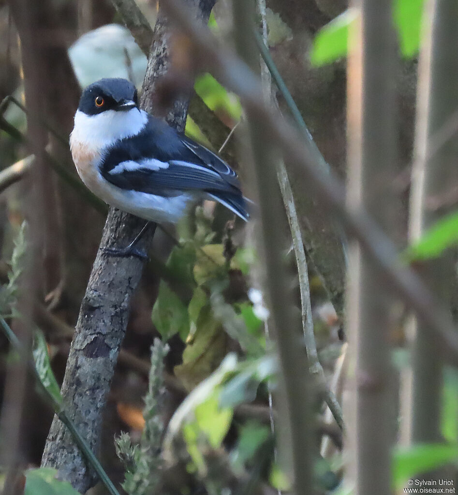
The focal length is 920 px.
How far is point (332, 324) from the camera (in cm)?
40.0
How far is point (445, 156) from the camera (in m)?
0.183
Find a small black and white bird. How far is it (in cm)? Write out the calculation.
Location: (144, 159)
Endpoints: (76, 114), (246, 220)
Size in the image = sqrt((246 - 76)**2 + (220 - 114)**2) = 200 px
Physical size ~ 8.5 cm
Depth = focal length * physical size / size in the image = 920 * 8.5 / 200 = 39.1 cm
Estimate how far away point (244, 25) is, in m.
0.177
